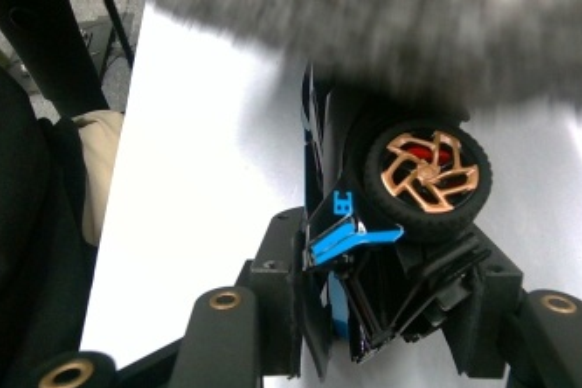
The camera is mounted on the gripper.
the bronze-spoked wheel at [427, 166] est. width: 2 cm
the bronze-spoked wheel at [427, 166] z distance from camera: 7 cm
